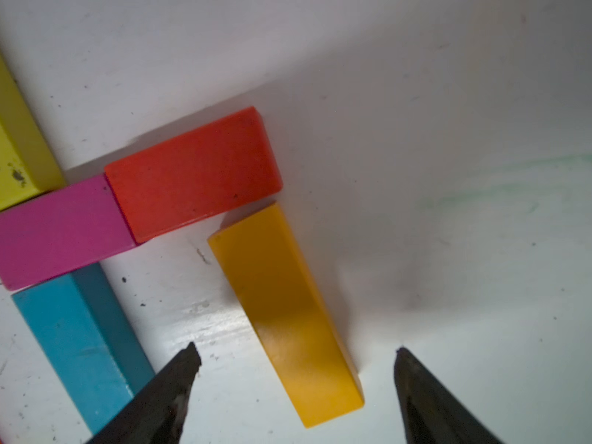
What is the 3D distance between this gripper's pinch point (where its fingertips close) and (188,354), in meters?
0.04

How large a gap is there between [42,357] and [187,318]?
0.08 m

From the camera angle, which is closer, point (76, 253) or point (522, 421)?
point (76, 253)

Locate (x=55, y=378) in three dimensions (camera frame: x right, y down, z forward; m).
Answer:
(-0.122, 0.074, 0.122)

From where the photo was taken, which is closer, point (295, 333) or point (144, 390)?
point (144, 390)

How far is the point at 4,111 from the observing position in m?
0.09

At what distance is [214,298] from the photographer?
0.11m

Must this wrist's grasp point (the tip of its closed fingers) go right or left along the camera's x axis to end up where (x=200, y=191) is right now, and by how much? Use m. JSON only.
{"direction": "left", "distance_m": 0.032}

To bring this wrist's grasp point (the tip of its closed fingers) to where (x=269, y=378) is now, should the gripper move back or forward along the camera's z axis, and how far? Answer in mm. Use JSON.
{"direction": "forward", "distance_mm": 26}

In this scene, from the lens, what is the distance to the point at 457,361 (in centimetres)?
11.9

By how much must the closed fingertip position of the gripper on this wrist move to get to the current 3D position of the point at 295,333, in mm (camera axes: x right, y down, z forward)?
(2, -9, 3)

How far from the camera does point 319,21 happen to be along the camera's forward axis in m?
0.09

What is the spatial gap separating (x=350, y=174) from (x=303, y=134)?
0.02m

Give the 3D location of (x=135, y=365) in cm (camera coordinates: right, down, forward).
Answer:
(-7.4, 6.1, 11.3)

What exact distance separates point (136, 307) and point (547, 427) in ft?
0.68

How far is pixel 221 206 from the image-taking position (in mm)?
90

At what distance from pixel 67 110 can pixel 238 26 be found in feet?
0.24

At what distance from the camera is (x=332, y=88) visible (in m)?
0.10

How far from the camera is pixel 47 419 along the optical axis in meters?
0.13

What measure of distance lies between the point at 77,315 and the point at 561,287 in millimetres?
205

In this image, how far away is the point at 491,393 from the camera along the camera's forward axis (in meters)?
0.12

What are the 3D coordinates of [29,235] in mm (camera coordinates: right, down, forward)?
(-102, 5, 92)

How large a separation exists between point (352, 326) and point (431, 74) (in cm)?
10.1

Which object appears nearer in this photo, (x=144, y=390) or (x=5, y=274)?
(x=144, y=390)

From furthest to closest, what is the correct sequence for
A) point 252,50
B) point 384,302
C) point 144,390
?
point 384,302 > point 252,50 > point 144,390

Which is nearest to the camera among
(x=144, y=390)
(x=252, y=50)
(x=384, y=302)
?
(x=144, y=390)

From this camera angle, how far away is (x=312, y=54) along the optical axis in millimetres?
92
